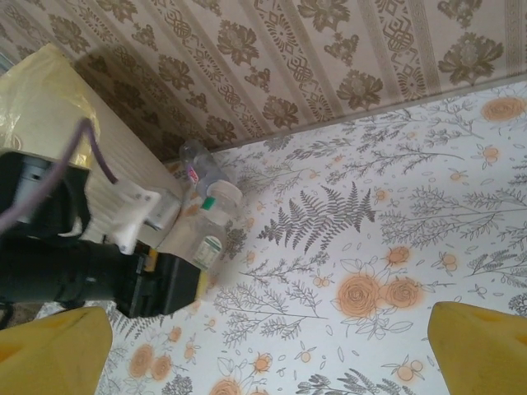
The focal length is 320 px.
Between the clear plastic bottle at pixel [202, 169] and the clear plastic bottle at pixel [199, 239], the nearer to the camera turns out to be the clear plastic bottle at pixel [199, 239].
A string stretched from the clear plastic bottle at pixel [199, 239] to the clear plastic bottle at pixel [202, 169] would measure 14.9 cm.
